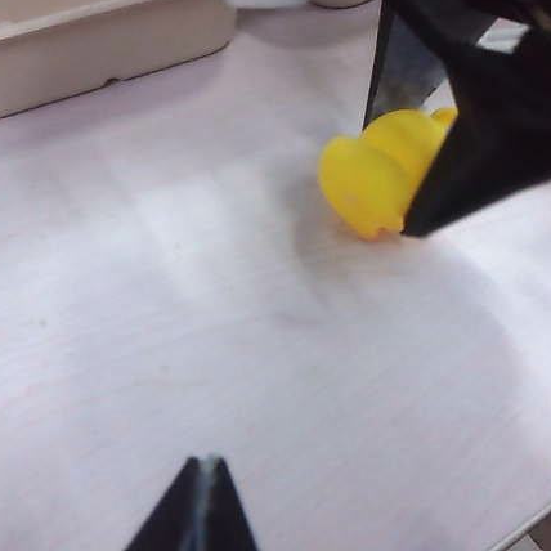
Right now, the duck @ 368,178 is 0.130 meters from the gripper tips.
